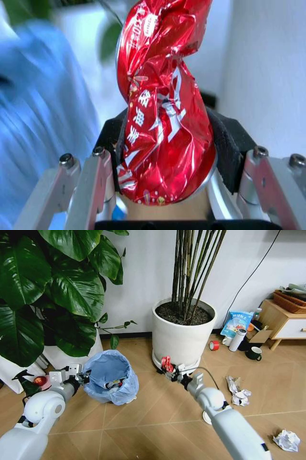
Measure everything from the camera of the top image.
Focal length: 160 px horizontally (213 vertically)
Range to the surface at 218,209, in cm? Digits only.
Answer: 33.1
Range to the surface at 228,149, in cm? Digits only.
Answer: 8.9
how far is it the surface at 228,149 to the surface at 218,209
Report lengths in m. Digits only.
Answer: 0.296
